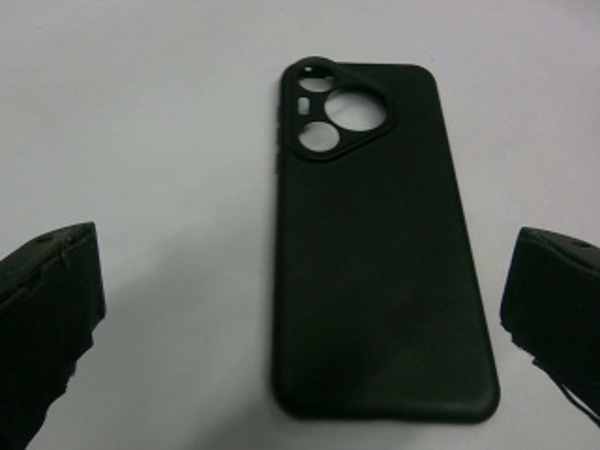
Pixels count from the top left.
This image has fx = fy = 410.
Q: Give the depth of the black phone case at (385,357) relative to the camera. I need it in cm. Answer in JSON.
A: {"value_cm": 14.1}
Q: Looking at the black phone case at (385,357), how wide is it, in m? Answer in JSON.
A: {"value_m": 0.075}
